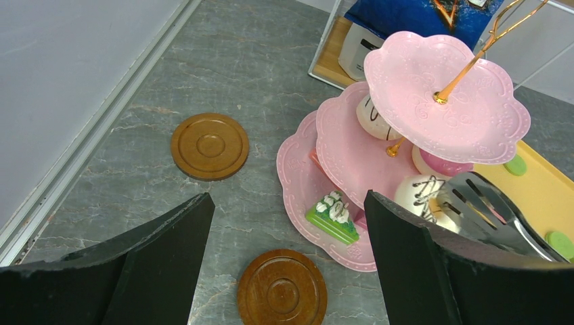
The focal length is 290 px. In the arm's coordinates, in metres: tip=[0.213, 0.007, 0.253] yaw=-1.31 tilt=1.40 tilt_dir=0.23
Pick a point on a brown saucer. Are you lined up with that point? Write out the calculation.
Brown saucer: pixel (281, 291)
Where the gripper would land if lowered straight down: (248, 273)
Error right in the picture ≈ 0.042 m
Error up in the picture ≈ -0.018 m
Picture right, in the arm's axes = (cos(yaw), sin(yaw)) = (cos(-1.31), sin(-1.31)) = (0.258, -0.966)
Picture up, in the arm's axes = (-sin(yaw), cos(yaw)) = (0.966, 0.258)
Move = error right * picture right + error up * picture up = 0.042 * (0.258, -0.966) + (-0.018) * (0.966, 0.258) = (-0.007, -0.045) m
New position = tip + move = (0.213, 0.007) + (-0.007, -0.045) = (0.206, -0.038) m
Distance to move = sqrt((-0.007)^2 + (-0.045)^2) = 0.046 m
Lined up (within 0.02 m)? 0.046 >= 0.02, so no
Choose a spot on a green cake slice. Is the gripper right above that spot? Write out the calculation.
Green cake slice: pixel (327, 214)
Where the gripper would land if lowered straight down: (248, 273)
Error right in the picture ≈ 0.094 m
Error up in the picture ≈ 0.070 m
Picture right, in the arm's axes = (cos(yaw), sin(yaw)) = (cos(-1.31), sin(-1.31)) = (0.258, -0.966)
Picture up, in the arm's axes = (-sin(yaw), cos(yaw)) = (0.966, 0.258)
Move = error right * picture right + error up * picture up = 0.094 * (0.258, -0.966) + 0.070 * (0.966, 0.258) = (0.092, -0.073) m
New position = tip + move = (0.213, 0.007) + (0.092, -0.073) = (0.305, -0.066) m
Distance to move = sqrt(0.092^2 + (-0.073)^2) = 0.117 m
Lined up (within 0.02 m)? 0.117 >= 0.02, so no
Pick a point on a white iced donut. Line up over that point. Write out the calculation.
White iced donut: pixel (373, 123)
Where the gripper would land if lowered straight down: (248, 273)
Error right in the picture ≈ 0.131 m
Error up in the picture ≈ 0.160 m
Picture right, in the arm's axes = (cos(yaw), sin(yaw)) = (cos(-1.31), sin(-1.31)) = (0.258, -0.966)
Picture up, in the arm's axes = (-sin(yaw), cos(yaw)) = (0.966, 0.258)
Move = error right * picture right + error up * picture up = 0.131 * (0.258, -0.966) + 0.160 * (0.966, 0.258) = (0.188, -0.085) m
New position = tip + move = (0.213, 0.007) + (0.188, -0.085) = (0.401, -0.078) m
Distance to move = sqrt(0.188^2 + (-0.085)^2) = 0.206 m
Lined up before moving (within 0.02 m)? 0.206 >= 0.02, so no
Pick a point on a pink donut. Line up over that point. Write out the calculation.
Pink donut: pixel (449, 168)
Where the gripper would land if lowered straight down: (248, 273)
Error right in the picture ≈ 0.205 m
Error up in the picture ≈ 0.098 m
Picture right, in the arm's axes = (cos(yaw), sin(yaw)) = (cos(-1.31), sin(-1.31)) = (0.258, -0.966)
Picture up, in the arm's axes = (-sin(yaw), cos(yaw)) = (0.966, 0.258)
Move = error right * picture right + error up * picture up = 0.205 * (0.258, -0.966) + 0.098 * (0.966, 0.258) = (0.148, -0.173) m
New position = tip + move = (0.213, 0.007) + (0.148, -0.173) = (0.361, -0.166) m
Distance to move = sqrt(0.148^2 + (-0.173)^2) = 0.228 m
Lined up before moving (within 0.02 m)? 0.228 >= 0.02, so no
